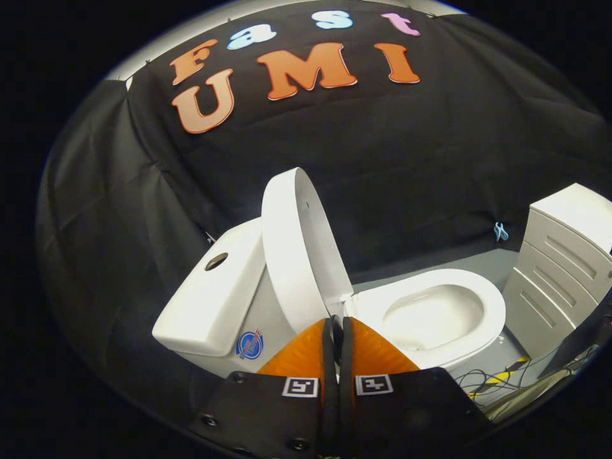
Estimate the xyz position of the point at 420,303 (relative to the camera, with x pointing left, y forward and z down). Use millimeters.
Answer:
(-330, 510, 252)

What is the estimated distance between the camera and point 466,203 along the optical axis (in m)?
0.89

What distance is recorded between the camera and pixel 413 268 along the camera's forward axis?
109.9 centimetres

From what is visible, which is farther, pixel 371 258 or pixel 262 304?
pixel 371 258

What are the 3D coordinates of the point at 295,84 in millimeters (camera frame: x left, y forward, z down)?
(76, 663, -688)

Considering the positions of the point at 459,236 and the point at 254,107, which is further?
the point at 459,236

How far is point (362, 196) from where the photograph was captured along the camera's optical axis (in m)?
0.92

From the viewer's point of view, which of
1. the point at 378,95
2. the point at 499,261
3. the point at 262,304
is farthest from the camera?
the point at 499,261

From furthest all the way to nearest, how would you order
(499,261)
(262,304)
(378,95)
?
(499,261)
(378,95)
(262,304)

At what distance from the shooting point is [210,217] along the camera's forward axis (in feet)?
3.23

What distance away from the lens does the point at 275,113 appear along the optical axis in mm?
735

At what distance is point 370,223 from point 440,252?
0.52 metres

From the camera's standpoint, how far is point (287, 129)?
77.3 centimetres

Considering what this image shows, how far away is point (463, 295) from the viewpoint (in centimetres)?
45.5

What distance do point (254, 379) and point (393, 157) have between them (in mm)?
961

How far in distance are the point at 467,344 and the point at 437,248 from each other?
0.89 metres

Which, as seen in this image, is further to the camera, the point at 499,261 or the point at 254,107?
the point at 499,261

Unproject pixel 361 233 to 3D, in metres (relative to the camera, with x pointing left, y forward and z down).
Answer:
(-0.278, 1.020, 0.019)

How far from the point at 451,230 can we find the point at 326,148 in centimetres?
85.6

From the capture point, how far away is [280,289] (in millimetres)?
136

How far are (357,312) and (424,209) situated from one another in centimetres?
73.3

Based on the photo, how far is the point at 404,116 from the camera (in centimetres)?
72.2

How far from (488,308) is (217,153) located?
1.17m
